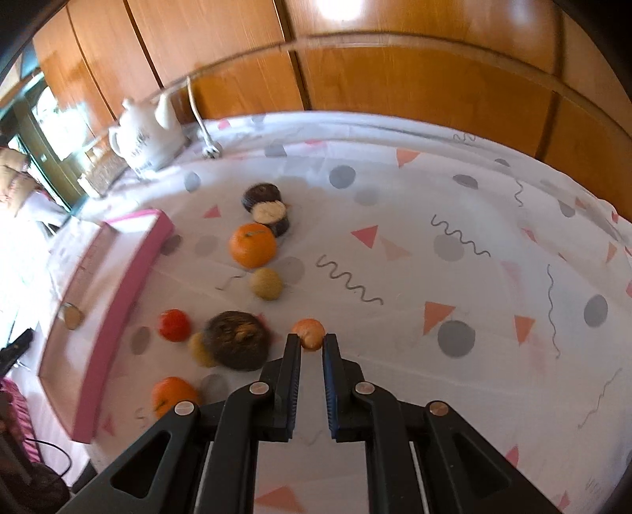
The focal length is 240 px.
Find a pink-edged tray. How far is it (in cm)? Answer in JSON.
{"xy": [130, 273], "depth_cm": 21.7}
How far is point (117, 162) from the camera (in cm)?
51.0
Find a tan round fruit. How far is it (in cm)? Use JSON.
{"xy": [267, 284], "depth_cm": 19.1}
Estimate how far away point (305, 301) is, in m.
0.20
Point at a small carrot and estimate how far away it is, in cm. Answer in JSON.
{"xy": [309, 333], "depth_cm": 13.0}
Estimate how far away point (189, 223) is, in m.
0.28
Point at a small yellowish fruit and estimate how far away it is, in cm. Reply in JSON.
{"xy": [200, 350], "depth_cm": 16.5}
